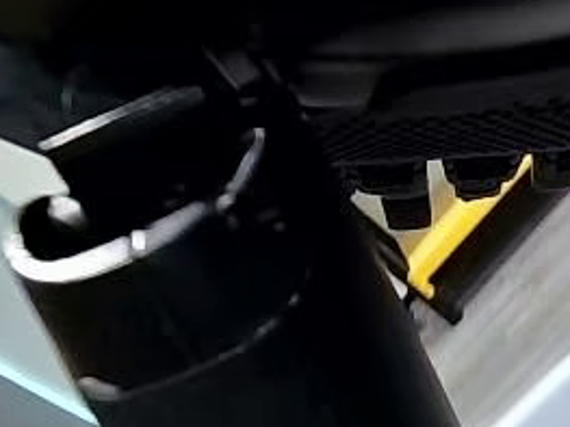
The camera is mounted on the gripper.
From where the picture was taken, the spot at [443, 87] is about 68 mm away.
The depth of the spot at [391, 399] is 66 mm.
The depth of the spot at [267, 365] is 62 mm.
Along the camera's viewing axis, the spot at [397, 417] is 66 mm out.
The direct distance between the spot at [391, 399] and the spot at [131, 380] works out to 26 mm.
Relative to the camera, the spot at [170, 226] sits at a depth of 60 mm.
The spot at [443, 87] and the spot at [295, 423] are 37 mm apart.
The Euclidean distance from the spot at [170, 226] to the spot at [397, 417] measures 30 mm.
